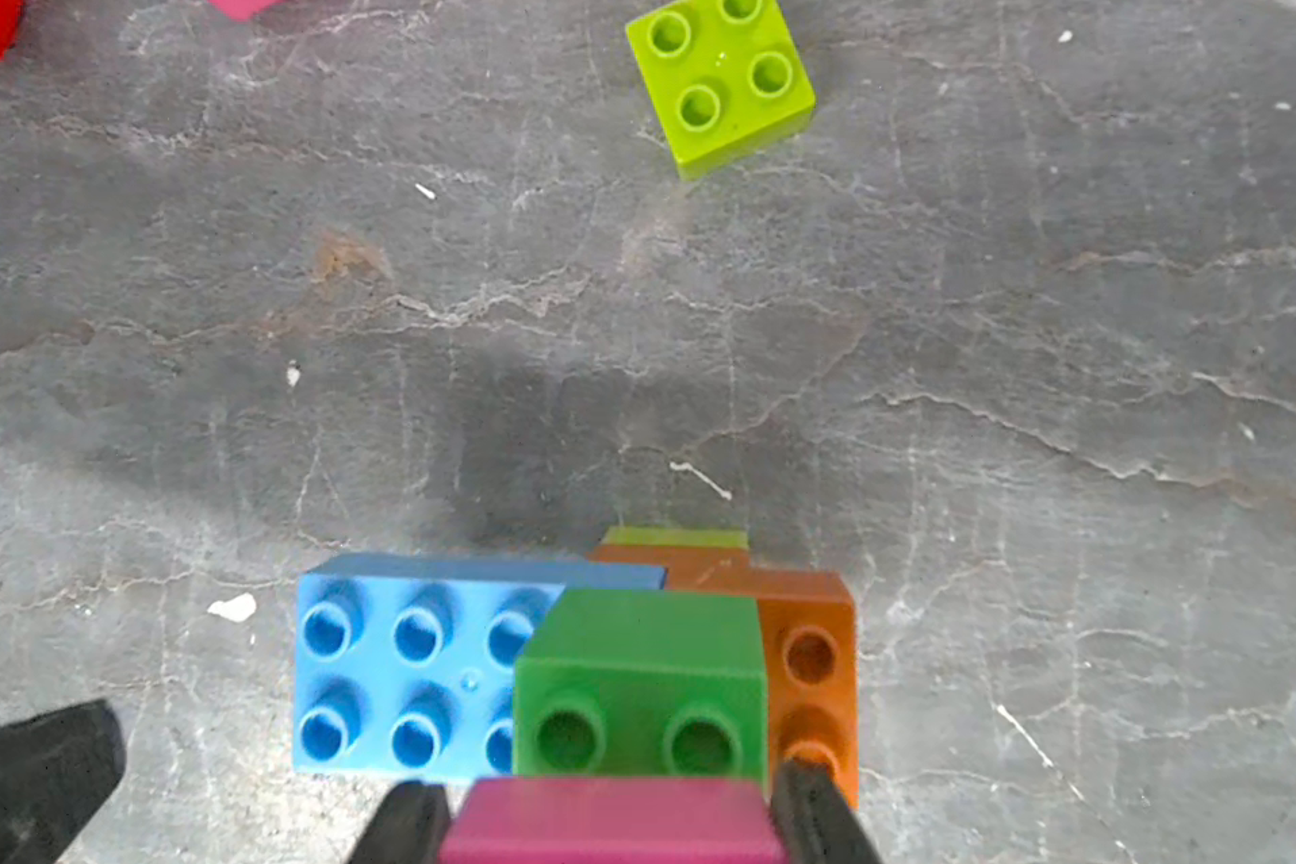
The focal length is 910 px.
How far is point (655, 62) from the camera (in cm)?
19.6
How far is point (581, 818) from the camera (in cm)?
8.1
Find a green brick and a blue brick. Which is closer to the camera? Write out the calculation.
Green brick: at (717, 57), depth ≈ 19.4 cm
Blue brick: at (410, 626), depth ≈ 15.4 cm
Comparison: 15.4 < 19.4
Closer to the camera: blue brick
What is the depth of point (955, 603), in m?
0.20
